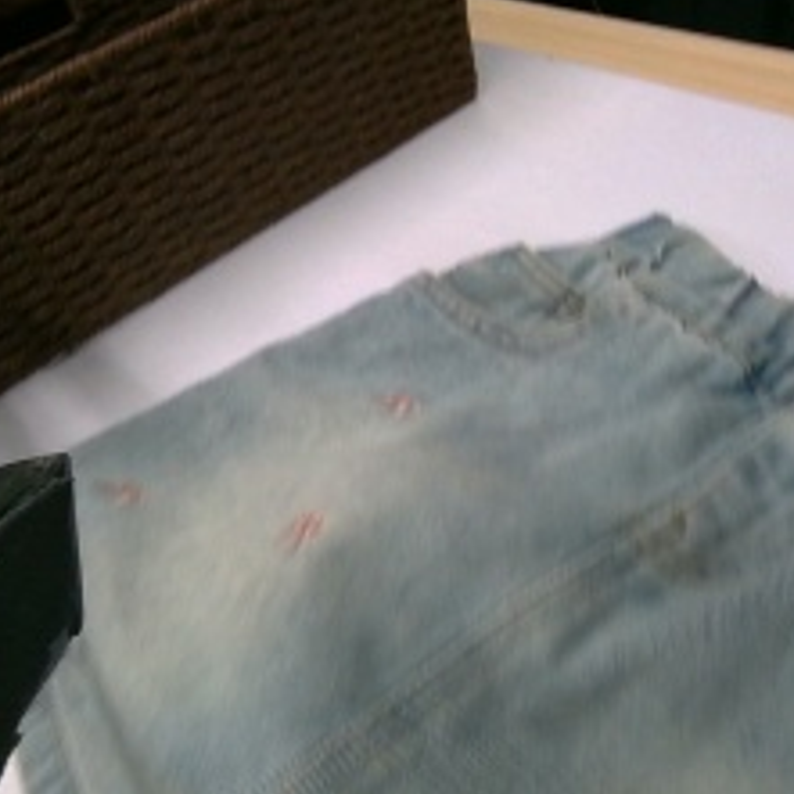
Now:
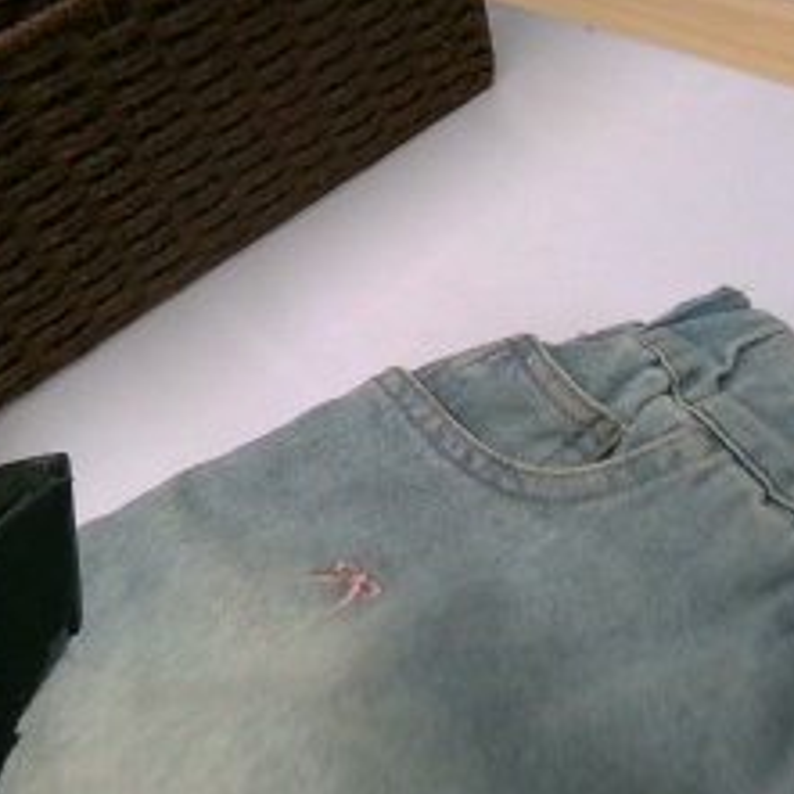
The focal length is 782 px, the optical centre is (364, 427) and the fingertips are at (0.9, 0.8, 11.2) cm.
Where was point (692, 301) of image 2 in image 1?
[632, 222]
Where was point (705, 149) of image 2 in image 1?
[641, 137]
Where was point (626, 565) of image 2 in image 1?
[593, 380]
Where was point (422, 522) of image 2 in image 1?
[445, 371]
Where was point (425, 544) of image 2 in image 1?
[449, 383]
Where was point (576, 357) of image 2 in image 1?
[553, 255]
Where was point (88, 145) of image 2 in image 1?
[175, 125]
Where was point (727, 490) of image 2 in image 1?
[659, 328]
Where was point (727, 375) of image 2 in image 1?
[657, 263]
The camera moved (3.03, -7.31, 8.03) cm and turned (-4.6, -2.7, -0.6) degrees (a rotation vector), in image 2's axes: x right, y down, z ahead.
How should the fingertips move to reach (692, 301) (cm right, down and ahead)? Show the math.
In image 1: (632, 222)
Lens distortion: small
With the camera's turn undone = (632, 222) rotated by (4.6, 2.7, 0.6) degrees = (684, 152)
Shift in y = 152 - 301 = -149 px
Pixels from centre = 152 - 427 = -275 px
Depth = (focal length × move down - pixels from centre × move ahead) / shift = (782 × (-7.31) - (-275) × 8.03) / (-149) = (-5716.42 - (-2208.25)) / (-149) = -3508.17 / (-149) = 23.5 cm
Right of the camera = (x - centre x) × depth / focal length = (692 - 364) × 23.5 / 782 = 9.9 cm
Down from the camera = (y - centre y) × depth / focal length = (301 - 427) × 23.5 / 782 = -3.8 cm
Offset = (right, down, depth) - fingertips = (9.9, -3.8, 23.5) - (0.9, 0.8, 11.2) = (9.0, -4.6, 12.3) cm
Between the fingers? no
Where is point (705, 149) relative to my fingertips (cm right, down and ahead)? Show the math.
In image 1: (641, 137)
Lens distortion: small
With the camera's turn undone = (641, 137) rotated by (4.6, 2.7, 0.6) degrees = (697, 60)
Shift in y = 60 - 149 = -89 px
Pixels from centre = 60 - 427 = -367 px
Depth = (focal length × move down - pixels from centre × move ahead) / shift = (782 × (-7.31) - (-367) × 8.03) / (-89) = (-5716.42 - (-2947.01)) / (-89) = -2769.41 / (-89) = 31.1 cm
Right of the camera ≈ 13.7 cm
Down from the camera ≈ -11.2 cm
Offset = (right, down, depth) - fingertips = (13.7, -11.2, 31.1) - (0.9, 0.8, 11.2) = (12.8, -12.0, 19.9) cm
Between the fingers? no
